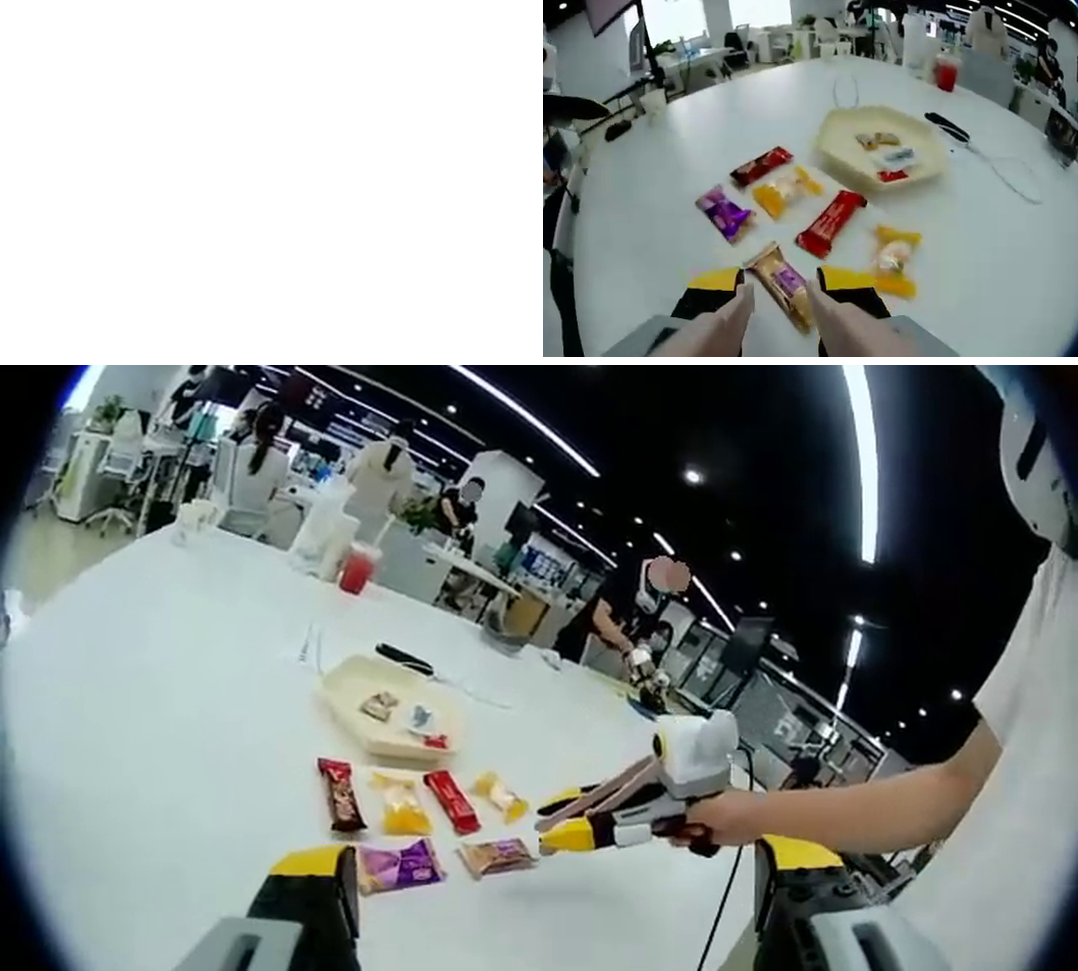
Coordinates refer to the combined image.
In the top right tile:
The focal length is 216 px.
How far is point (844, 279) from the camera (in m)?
0.090
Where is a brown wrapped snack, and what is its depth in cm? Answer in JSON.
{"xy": [780, 287], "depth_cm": 15.8}
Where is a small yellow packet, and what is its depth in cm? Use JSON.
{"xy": [892, 262], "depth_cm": 15.9}
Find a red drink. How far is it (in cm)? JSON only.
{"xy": [945, 72], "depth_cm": 50.7}
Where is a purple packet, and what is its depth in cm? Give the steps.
Position in the image: (723, 213)
Opposite edges: (712, 224), (733, 202)
Size in pixels = √((733 − 712)² + (224 − 202)²) = 30 px
Actual size ≈ 3.4 cm
Depth = focal length × actual size / size in pixels = 216 × 3.4 / 30 = 24.5 cm
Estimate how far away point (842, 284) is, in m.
0.085
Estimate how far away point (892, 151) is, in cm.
29.2
